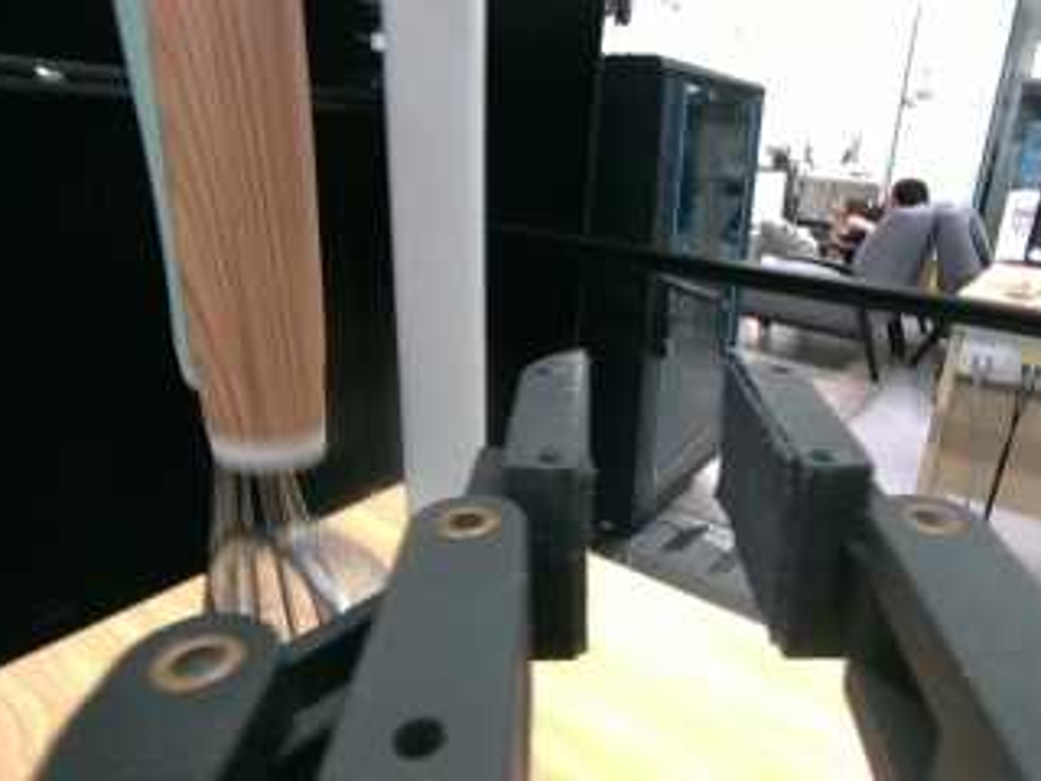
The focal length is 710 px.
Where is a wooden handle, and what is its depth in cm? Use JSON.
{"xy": [235, 229], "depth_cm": 10.1}
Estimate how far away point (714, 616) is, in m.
0.54
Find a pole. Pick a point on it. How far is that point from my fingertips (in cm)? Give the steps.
Where the fingertips would meet: at (672, 431), depth ≈ 11.2 cm
Pole: at (431, 245), depth ≈ 14.5 cm
Ahead = object depth - fingertip depth = 14.5 - 11.2 = 3.3 cm
Right of the fingertips ≈ -4.7 cm
Down from the fingertips ≈ -3.6 cm
Straight-line distance = sqrt(ahead^2 + right^2 + down^2) = sqrt(3.3^2 + (-4.7)^2 + (-3.6)^2) = 6.8 cm
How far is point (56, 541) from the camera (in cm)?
105.3
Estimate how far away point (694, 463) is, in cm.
206.9
